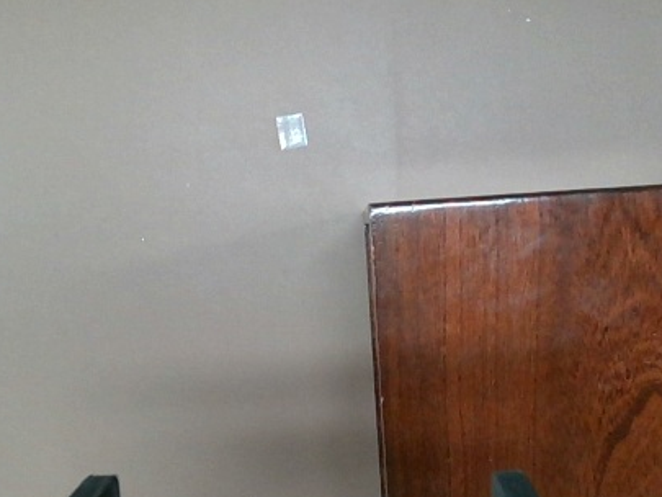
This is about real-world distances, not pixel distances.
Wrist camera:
**Now find how far pixel <38, 383> is from pixel <226, 494>. A rough figure will do.**
21 cm

**For the log: distance between pixel <505, 345> and pixel <105, 329>? A rough figure will do.**
38 cm

**is pixel <226, 494> further away than 140 cm from cam**
no

**How far away does pixel <105, 329> sit from the point where this was shot? A rough figure will do.**
58 cm

**Work out how far pixel <412, 282> is from the camera's viewpoint. A rough figure will do.**
36 cm

